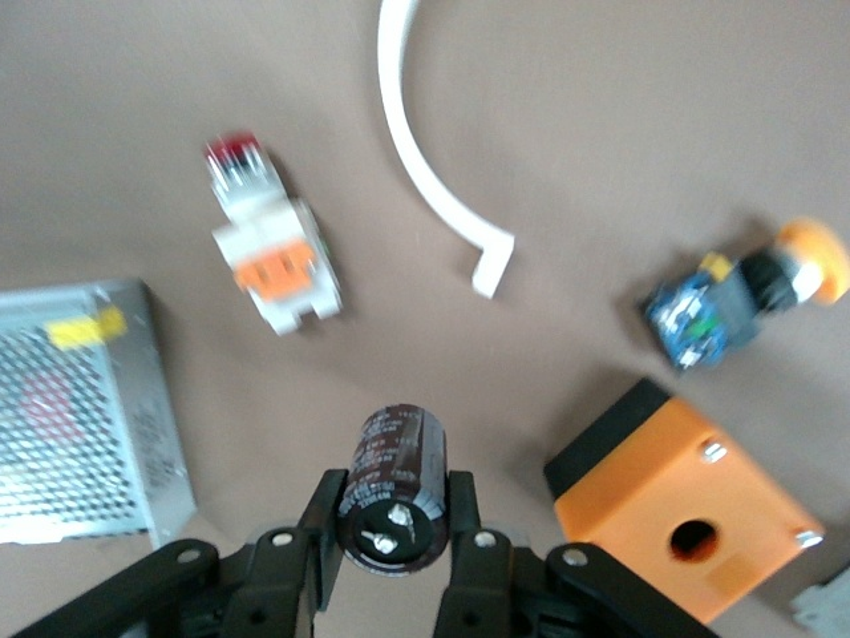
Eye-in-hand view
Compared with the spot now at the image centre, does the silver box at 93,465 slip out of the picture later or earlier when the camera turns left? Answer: later
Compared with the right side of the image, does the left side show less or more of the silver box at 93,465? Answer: more
